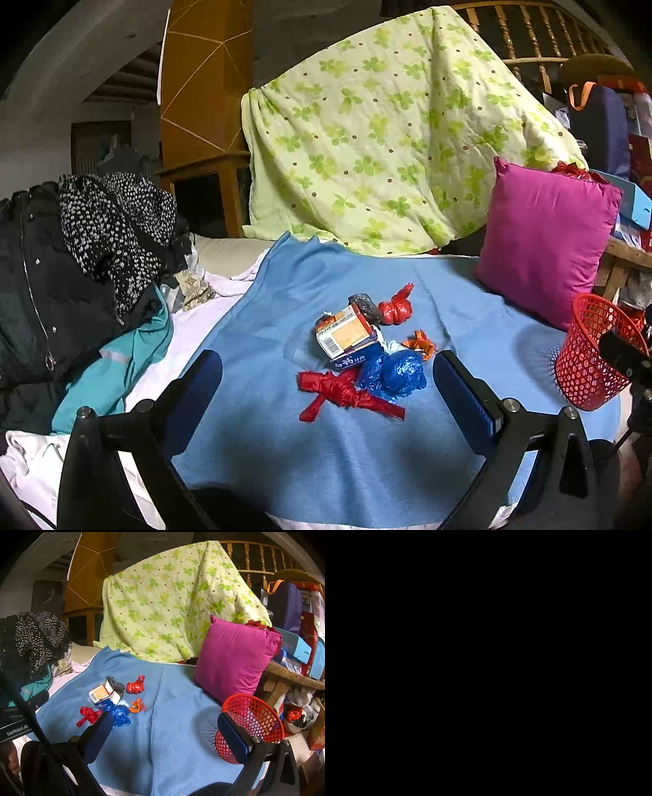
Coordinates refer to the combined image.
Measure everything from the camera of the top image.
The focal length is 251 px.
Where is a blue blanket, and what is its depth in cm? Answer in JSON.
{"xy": [285, 292], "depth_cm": 69.1}
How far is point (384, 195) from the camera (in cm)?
103.1
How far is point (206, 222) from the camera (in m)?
1.057
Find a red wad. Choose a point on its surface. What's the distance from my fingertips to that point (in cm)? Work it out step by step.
Where the fingertips would meet: pixel (325, 345), depth ≈ 13.1 cm
Red wad: pixel (392, 310), depth ≈ 50.8 cm
Ahead = object depth − fingertip depth = 50.8 − 13.1 = 37.7 cm
Right of the fingertips ≈ 14.1 cm
Down from the fingertips ≈ 2.7 cm
Total distance = √(ahead² + right² + down²) = √(37.7² + 14.1² + 2.7²) = 40.3 cm
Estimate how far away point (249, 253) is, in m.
0.868
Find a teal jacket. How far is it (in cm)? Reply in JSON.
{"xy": [139, 346], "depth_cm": 40.7}
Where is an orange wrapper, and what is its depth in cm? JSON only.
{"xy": [420, 342], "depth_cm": 42.6}
